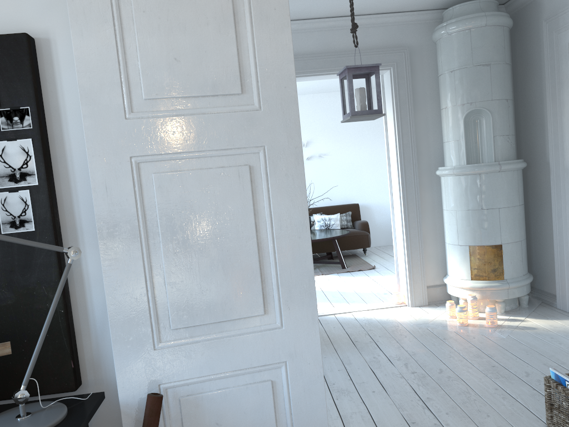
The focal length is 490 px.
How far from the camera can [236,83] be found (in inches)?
61.2

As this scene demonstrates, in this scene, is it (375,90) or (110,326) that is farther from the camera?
(375,90)

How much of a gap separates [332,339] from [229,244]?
2.77m

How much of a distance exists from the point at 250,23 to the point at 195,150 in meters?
0.44

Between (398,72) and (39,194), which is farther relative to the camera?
(398,72)

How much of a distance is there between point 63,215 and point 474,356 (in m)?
2.94

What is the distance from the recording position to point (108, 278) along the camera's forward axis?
1502 mm

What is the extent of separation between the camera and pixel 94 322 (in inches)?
66.2

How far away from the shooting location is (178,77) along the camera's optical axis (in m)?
1.51

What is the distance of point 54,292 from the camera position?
1.61 meters

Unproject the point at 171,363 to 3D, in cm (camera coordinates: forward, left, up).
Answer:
(156, 36, -45)

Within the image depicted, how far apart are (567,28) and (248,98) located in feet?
11.4

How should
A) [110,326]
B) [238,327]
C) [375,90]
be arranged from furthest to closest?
[375,90]
[238,327]
[110,326]

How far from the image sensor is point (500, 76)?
424 centimetres

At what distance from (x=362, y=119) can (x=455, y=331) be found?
78.8 inches

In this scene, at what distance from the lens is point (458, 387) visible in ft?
9.94

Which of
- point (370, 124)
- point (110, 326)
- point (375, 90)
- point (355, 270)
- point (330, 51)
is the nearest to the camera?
point (110, 326)

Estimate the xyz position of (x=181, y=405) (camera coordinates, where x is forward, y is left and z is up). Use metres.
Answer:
(1.58, 0.33, -0.58)

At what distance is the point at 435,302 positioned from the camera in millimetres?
4915

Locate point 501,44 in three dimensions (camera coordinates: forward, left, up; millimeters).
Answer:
(4225, -1861, 1529)

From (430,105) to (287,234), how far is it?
3.65 m

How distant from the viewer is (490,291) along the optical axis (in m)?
4.32

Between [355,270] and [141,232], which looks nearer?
[141,232]
